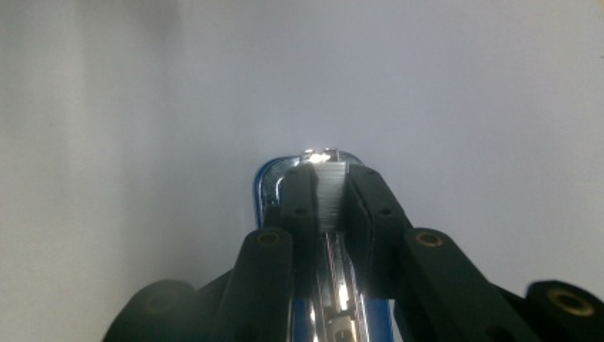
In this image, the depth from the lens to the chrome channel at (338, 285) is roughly 98 mm.
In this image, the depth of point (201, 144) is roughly 163 mm.
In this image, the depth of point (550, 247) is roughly 163 mm.
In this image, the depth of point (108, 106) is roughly 164 mm.
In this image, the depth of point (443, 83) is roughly 180 mm.
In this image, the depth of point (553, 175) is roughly 172 mm.
